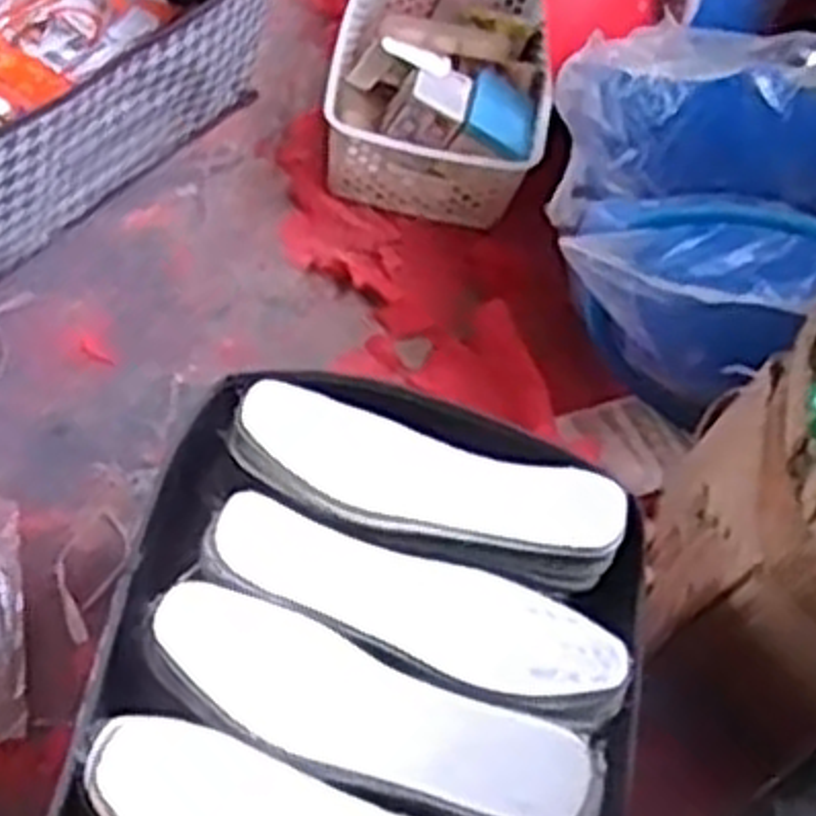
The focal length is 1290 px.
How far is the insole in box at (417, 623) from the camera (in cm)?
70.4
